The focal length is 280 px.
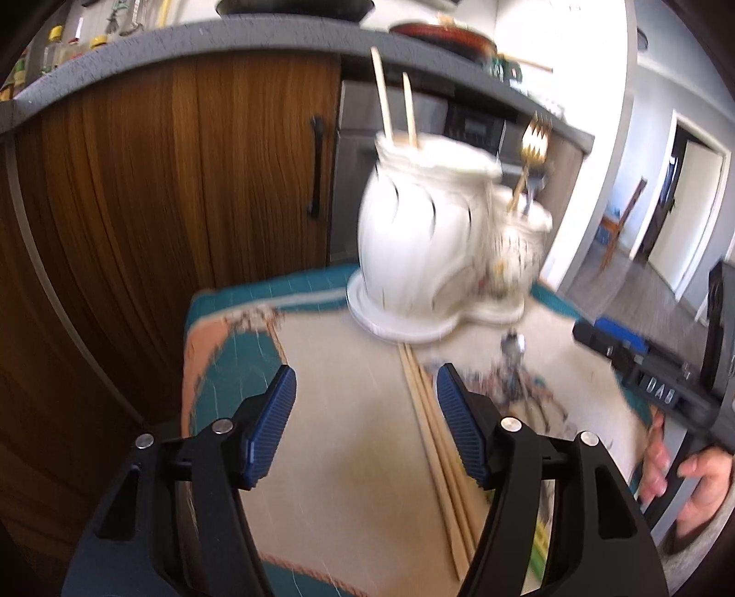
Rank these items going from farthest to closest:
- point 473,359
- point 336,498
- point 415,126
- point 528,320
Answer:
point 528,320 > point 473,359 > point 415,126 > point 336,498

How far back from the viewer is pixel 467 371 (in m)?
0.222

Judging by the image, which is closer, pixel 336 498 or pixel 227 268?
pixel 336 498

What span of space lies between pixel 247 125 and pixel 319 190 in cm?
13.7

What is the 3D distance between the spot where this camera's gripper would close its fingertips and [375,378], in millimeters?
82

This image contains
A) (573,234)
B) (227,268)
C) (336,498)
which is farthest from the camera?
(573,234)

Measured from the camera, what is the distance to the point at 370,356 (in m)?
0.223

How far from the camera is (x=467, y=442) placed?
0.253 ft

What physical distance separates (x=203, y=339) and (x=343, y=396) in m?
0.129

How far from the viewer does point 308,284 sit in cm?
27.5

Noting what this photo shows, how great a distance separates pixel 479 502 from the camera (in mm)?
136

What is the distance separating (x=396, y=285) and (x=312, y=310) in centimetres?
9.3

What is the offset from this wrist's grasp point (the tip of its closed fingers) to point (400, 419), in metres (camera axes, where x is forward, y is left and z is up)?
(0.053, -0.026, -0.048)

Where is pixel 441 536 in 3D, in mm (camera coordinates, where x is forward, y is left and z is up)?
(119, -46, -139)

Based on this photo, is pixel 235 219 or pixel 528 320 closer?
pixel 528 320

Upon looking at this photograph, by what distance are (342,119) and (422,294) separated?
0.296 meters

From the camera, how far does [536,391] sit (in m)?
0.208

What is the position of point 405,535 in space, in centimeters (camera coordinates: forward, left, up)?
(12.0, -2.4, -13.5)

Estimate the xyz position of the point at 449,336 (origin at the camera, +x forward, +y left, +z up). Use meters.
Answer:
(0.250, -0.079, -0.032)

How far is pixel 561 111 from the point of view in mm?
691

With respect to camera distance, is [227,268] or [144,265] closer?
[144,265]

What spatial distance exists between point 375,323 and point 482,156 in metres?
0.153

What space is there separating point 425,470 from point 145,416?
2.087 feet

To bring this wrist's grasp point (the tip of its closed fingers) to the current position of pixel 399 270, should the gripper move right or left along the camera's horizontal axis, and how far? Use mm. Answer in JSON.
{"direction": "right", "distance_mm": 23}

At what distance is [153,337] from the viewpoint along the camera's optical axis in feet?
1.240

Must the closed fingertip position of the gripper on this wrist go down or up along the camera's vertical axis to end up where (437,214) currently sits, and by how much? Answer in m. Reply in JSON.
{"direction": "up", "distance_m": 0.085}

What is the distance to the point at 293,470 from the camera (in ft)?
0.481
